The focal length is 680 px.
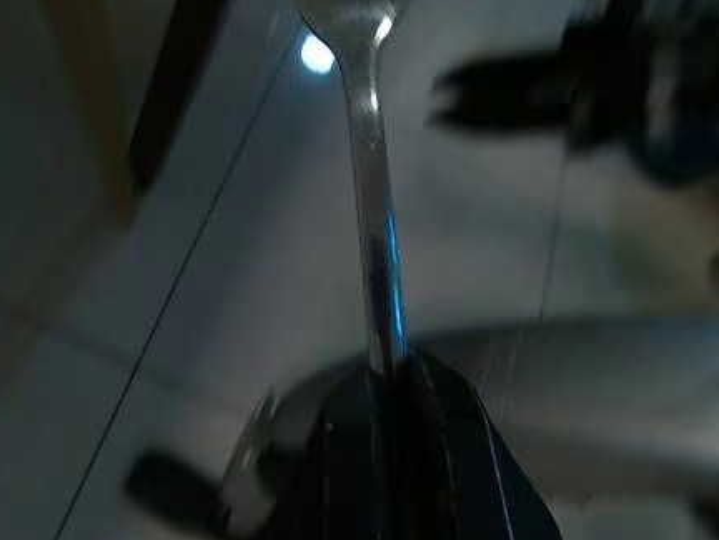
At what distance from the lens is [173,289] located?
873 mm

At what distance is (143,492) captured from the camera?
759 mm

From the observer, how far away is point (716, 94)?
1.048ft

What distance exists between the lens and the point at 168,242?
89.5cm

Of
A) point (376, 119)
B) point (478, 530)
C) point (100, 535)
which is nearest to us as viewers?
point (478, 530)

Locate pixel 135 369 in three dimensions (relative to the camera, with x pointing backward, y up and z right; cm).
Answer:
(-81.1, -12.1, -27.1)

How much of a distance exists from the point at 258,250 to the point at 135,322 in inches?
7.87

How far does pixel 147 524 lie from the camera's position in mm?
747

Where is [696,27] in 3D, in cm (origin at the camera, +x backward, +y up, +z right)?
(-31.7, 11.0, 15.4)

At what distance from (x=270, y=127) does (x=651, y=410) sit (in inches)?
33.03

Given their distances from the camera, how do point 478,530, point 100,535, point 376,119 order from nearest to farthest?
point 478,530 < point 376,119 < point 100,535

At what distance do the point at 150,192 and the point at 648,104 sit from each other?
28.33 inches

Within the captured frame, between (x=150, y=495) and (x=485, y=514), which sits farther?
(x=150, y=495)

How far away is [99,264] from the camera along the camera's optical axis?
2.778ft

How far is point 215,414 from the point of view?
831 mm

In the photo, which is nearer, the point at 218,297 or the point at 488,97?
the point at 488,97

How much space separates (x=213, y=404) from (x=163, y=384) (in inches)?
2.60

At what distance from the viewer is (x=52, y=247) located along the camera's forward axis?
0.835 m

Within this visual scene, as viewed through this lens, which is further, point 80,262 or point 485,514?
point 80,262

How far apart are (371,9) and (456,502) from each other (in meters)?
0.089

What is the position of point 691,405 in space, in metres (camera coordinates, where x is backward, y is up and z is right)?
(-0.291, -0.058, 0.141)

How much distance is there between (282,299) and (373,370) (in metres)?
0.835

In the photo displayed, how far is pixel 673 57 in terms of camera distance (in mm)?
317
